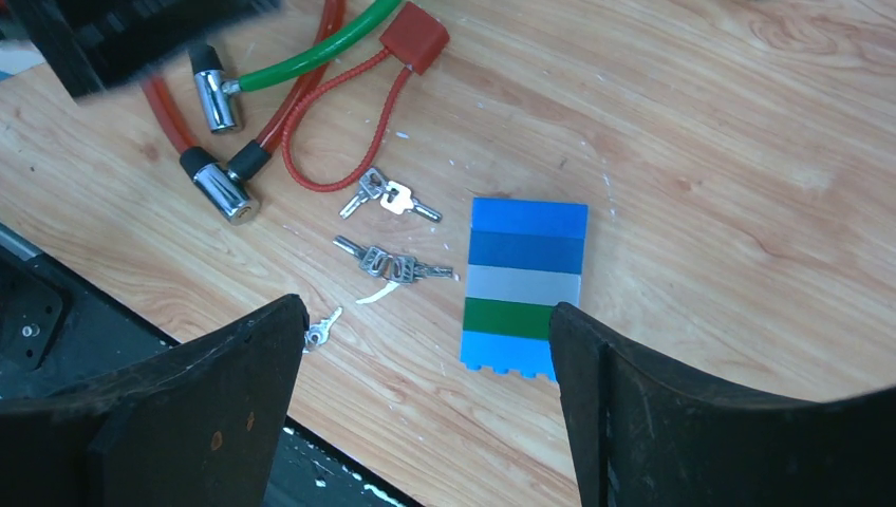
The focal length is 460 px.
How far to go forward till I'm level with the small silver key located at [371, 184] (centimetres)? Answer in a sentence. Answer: Projected onto the approach axis, the distance from the fingertips to the small silver key located at [371, 184] comes to 14.5 cm.
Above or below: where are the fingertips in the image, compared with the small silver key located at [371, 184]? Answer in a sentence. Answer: In the image, the fingertips are below the small silver key located at [371, 184].
